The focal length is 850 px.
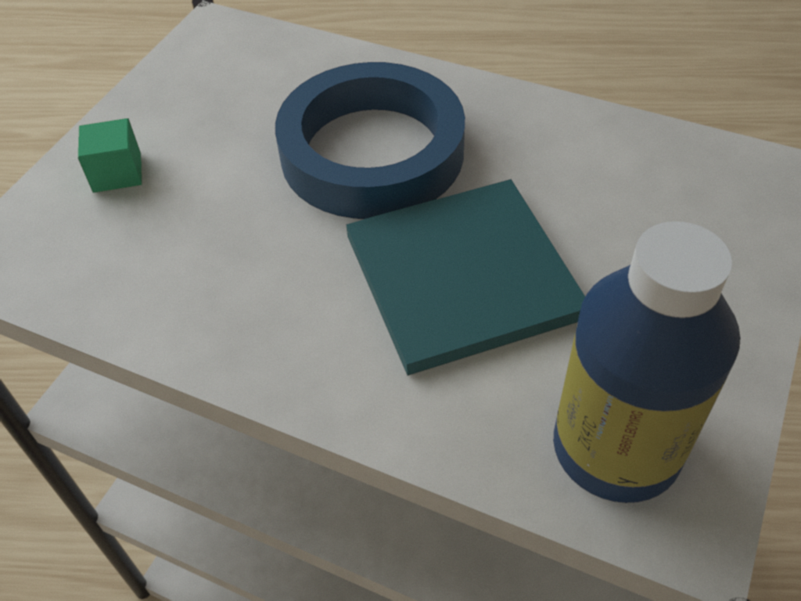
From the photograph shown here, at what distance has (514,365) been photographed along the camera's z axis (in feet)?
1.30

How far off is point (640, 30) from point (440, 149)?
977mm

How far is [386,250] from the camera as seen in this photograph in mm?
431

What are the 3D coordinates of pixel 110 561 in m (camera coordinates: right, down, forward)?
(-0.242, 0.218, 0.715)

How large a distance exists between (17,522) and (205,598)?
217 mm

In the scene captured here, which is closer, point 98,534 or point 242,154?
point 242,154

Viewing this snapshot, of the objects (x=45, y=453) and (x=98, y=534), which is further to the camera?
(x=98, y=534)

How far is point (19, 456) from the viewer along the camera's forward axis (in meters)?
0.88

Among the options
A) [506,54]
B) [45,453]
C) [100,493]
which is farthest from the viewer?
[506,54]

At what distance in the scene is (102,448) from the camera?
53.9cm

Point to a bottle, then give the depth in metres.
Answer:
(647, 365), 0.285 metres

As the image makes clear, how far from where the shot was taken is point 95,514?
2.162 ft

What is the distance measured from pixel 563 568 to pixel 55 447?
1.076ft

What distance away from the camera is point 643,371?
28.6cm

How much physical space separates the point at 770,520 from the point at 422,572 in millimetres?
478

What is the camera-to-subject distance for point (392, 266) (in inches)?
16.70

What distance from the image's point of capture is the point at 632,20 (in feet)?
4.34

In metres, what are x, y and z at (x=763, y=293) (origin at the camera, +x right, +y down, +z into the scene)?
(0.178, -0.004, 0.419)
